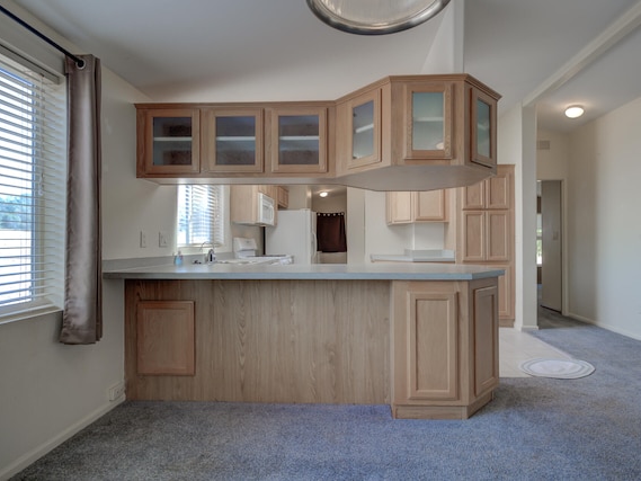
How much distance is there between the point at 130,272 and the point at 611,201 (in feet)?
16.8

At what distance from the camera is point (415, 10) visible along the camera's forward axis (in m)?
1.34

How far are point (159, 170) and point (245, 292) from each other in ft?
3.56

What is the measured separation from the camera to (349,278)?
2225mm

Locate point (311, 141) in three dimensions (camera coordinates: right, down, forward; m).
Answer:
(-0.06, -0.71, 2.72)

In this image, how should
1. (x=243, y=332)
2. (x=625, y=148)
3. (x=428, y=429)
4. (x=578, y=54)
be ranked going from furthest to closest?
(x=625, y=148)
(x=578, y=54)
(x=243, y=332)
(x=428, y=429)

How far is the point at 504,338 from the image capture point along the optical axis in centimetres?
411

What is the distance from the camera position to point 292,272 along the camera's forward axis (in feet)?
7.56

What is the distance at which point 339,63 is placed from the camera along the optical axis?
9.42ft

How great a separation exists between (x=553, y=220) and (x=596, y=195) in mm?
941

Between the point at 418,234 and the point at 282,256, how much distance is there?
198cm

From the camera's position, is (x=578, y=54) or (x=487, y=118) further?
(x=578, y=54)

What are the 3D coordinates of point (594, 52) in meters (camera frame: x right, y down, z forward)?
(2.23, -1.53, 3.01)

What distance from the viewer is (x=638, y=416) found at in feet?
7.30

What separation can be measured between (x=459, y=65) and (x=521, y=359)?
8.42 ft

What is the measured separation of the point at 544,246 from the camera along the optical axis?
19.3ft

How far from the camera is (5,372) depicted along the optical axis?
1772mm

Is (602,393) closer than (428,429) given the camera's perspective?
No

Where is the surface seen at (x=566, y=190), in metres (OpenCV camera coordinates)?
(3.47, -0.70, 5.23)

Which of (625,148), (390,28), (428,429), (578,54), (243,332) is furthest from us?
(625,148)

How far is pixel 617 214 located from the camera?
14.1ft

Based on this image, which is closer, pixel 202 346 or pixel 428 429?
pixel 428 429

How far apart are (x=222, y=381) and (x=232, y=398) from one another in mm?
131
